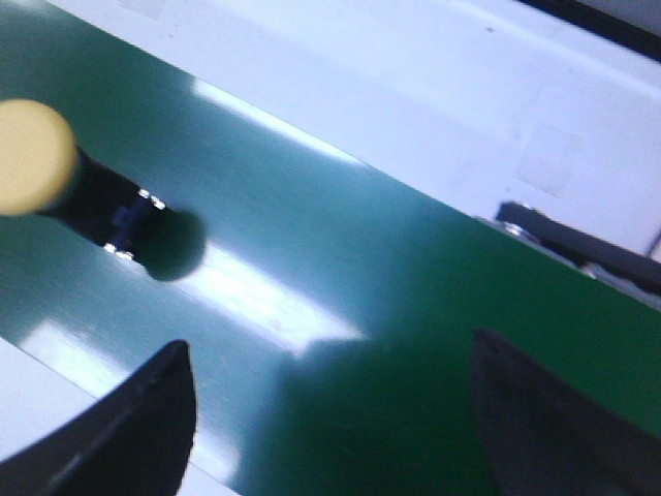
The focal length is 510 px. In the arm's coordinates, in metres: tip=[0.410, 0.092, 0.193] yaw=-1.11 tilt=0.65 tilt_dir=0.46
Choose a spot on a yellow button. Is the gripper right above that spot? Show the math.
Yellow button: at (37, 142)
Spot straight below the gripper: (340, 383)
Offset right in the picture ≈ -0.087 m
Offset up in the picture ≈ 0.069 m
Picture right, in the arm's axes = (cos(yaw), sin(yaw)) = (cos(-1.11), sin(-1.11)) = (0.445, -0.896)
Picture up, in the arm's axes = (-sin(yaw), cos(yaw)) = (0.896, 0.445)
Move = offset right · picture right + offset up · picture up = -0.087 · (0.445, -0.896) + 0.069 · (0.896, 0.445) = (0.023, 0.109) m
Goal = tip + move = (0.410, 0.092) + (0.023, 0.109) = (0.433, 0.201) m
Distance to move = √(0.023² + 0.109²) = 0.111 m
Lined up (within 0.02 m)? 0.111 ≥ 0.02, so no
